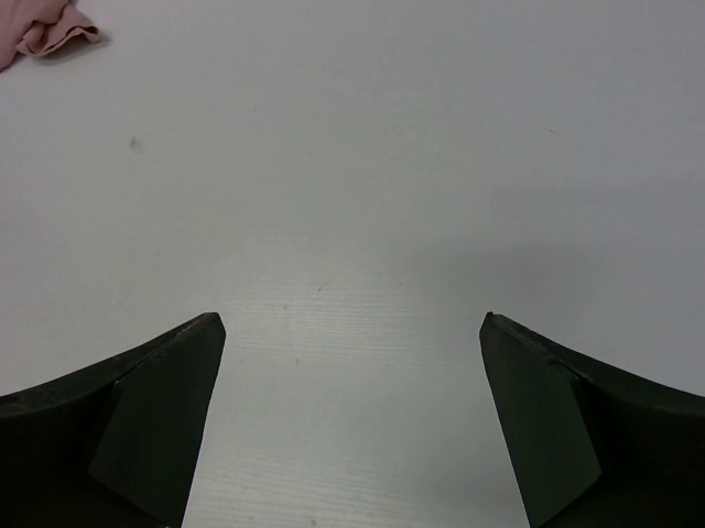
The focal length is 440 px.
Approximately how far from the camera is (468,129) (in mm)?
420

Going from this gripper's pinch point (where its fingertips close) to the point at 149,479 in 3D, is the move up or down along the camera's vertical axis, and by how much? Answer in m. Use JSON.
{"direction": "down", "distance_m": 0.028}

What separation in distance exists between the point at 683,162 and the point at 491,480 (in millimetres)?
321

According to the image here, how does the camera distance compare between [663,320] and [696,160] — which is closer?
[663,320]

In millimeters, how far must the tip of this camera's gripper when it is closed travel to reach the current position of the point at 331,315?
248

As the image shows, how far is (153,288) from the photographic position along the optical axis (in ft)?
1.408

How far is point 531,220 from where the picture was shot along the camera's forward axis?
388 millimetres

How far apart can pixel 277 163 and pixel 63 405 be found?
39.4 centimetres

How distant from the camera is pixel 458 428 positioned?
1.160 ft

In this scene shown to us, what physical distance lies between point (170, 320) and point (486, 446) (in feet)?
1.004

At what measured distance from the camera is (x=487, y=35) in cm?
44.4

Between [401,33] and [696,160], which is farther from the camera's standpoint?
[401,33]

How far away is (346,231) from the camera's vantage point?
41.3cm

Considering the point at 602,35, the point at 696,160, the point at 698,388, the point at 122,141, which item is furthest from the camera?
the point at 122,141

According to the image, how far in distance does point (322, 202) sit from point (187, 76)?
0.756 ft

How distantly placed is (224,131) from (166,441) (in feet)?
1.354

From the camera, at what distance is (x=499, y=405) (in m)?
0.131

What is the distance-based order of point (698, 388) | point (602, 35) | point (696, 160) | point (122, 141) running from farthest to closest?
point (122, 141), point (602, 35), point (696, 160), point (698, 388)

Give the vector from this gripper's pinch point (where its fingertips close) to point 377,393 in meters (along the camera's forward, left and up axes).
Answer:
(0.222, -0.024, -0.091)

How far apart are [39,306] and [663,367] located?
0.582m

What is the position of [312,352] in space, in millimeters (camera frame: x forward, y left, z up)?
(389, 32, -81)

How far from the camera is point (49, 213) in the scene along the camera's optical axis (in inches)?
18.62

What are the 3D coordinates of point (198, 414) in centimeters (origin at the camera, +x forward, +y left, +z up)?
(12.8, 4.4, -4.5)

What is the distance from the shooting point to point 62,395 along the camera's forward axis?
78 mm

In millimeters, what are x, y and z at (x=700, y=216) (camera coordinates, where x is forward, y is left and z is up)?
(366, -300, 39)

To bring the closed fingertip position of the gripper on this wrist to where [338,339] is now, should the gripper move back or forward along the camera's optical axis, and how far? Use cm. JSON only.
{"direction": "forward", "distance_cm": 23.9}
